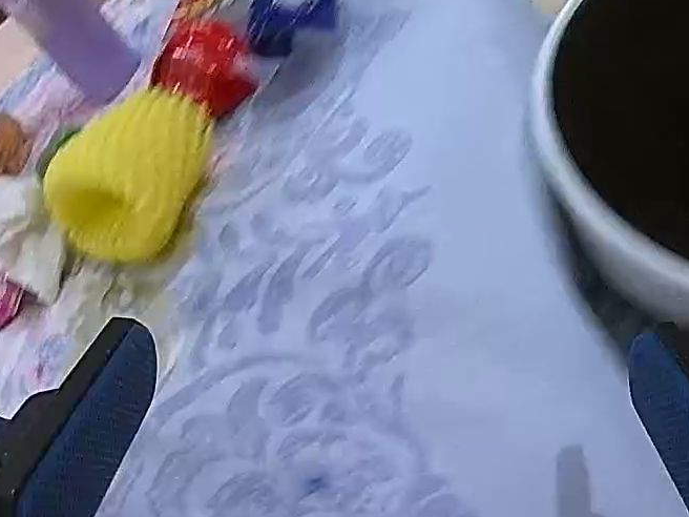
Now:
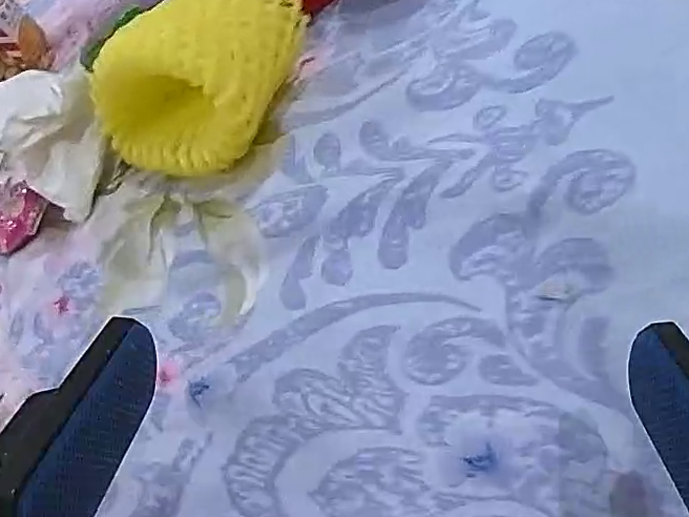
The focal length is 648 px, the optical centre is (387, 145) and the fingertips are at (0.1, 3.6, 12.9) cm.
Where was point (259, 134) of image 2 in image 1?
[177, 227]
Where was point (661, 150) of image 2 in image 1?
[460, 233]
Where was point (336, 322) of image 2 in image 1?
[226, 377]
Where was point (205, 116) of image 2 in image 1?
[130, 218]
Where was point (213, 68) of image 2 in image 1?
[131, 181]
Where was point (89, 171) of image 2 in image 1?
[55, 260]
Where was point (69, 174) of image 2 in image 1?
[38, 264]
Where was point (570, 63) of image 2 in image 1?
[406, 156]
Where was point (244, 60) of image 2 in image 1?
[155, 171]
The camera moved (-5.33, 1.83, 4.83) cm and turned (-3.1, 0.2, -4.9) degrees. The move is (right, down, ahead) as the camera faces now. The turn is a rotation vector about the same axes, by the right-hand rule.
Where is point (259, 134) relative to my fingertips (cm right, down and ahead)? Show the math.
In image 1: (177, 227)
Lens distortion: too large to triangulate
Depth ≈ 26.3 cm
Right of the camera = (x − centre x) × depth / focal length = (259 − 387) × 26.3 / 648 = -5.2 cm
Down from the camera = (y − centre y) × depth / focal length = (134 − 145) × 26.3 / 648 = -0.4 cm
Offset = (right, down, depth) − fingertips = (-5.2, -0.4, 26.3) − (0.1, 3.6, 12.9) = (-5.3, -4.0, 13.4) cm
If I closed now, would that point be between the fingertips? no
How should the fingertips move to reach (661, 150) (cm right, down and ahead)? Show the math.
In image 1: (460, 233)
Lens distortion: too large to triangulate
Depth ≈ 16.6 cm
Right of the camera ≈ 7.5 cm
Down from the camera ≈ 0.1 cm
Offset = (right, down, depth) − fingertips = (7.5, 0.1, 16.6) − (0.1, 3.6, 12.9) = (7.4, -3.5, 3.7) cm
If I closed now, would that point be between the fingertips? no
